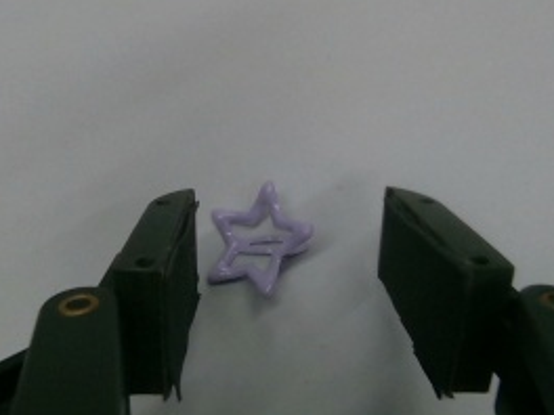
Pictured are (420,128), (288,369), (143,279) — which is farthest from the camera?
(420,128)

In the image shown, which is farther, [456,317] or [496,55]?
[496,55]

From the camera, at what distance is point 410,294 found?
87mm

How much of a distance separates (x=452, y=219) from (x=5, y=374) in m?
0.077

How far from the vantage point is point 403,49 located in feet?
0.471

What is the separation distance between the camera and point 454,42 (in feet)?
0.473

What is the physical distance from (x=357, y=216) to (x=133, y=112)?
74 millimetres

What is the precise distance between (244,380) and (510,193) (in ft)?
0.279

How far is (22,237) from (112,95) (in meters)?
0.051

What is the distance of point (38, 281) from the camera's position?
0.387 ft

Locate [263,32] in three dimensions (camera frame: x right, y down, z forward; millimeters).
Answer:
(-5, -57, 146)

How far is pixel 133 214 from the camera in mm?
124

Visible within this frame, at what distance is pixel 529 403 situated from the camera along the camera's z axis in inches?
2.55

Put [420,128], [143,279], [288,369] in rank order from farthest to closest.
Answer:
[420,128] > [288,369] > [143,279]

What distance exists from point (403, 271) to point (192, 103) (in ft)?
0.270

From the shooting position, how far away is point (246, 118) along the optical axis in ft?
0.443

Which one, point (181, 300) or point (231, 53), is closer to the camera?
point (181, 300)

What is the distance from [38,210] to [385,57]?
11.3 cm

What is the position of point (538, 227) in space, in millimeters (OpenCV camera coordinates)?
(67, 5, 123)

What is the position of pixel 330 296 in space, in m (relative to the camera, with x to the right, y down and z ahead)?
(0.013, 0.022, 0.117)

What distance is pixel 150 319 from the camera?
0.069 meters

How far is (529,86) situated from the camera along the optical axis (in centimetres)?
13.8

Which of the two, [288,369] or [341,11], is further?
[341,11]
